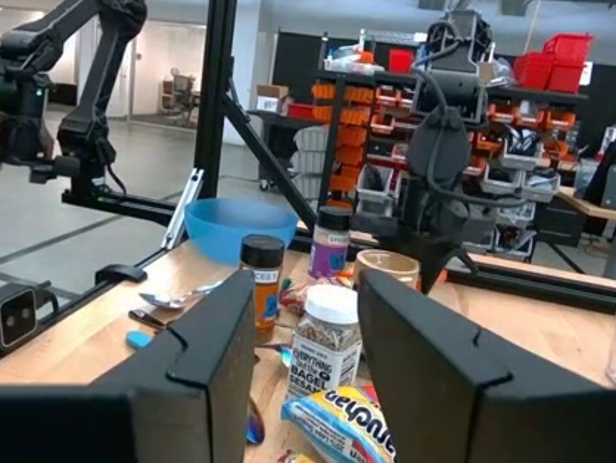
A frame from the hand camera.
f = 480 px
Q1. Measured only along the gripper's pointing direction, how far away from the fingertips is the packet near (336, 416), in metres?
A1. 0.161

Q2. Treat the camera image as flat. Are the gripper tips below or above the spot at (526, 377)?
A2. above

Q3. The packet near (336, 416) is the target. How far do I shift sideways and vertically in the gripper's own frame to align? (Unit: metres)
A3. 0.043 to the right / 0.196 down

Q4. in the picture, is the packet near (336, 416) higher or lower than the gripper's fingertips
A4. lower

